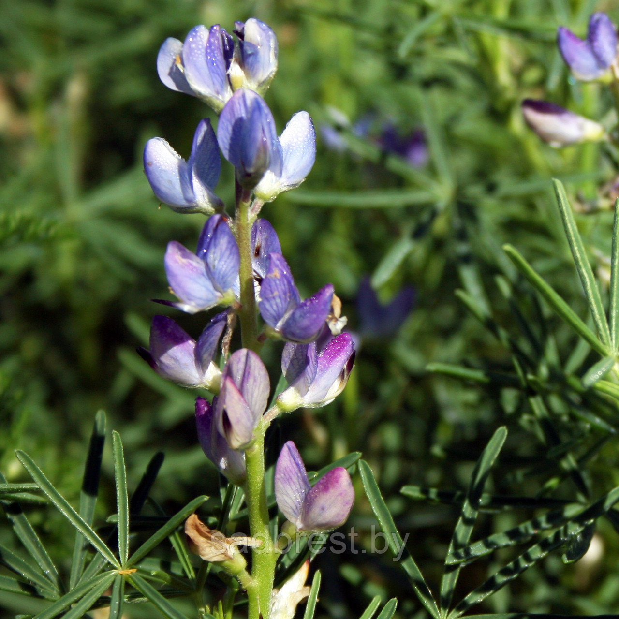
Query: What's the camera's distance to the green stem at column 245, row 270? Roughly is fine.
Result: That's 6 in.
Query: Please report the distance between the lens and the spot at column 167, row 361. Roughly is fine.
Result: The spot at column 167, row 361 sits about 6 in away.
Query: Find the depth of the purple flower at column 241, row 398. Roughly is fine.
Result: The purple flower at column 241, row 398 sits about 5 in away.
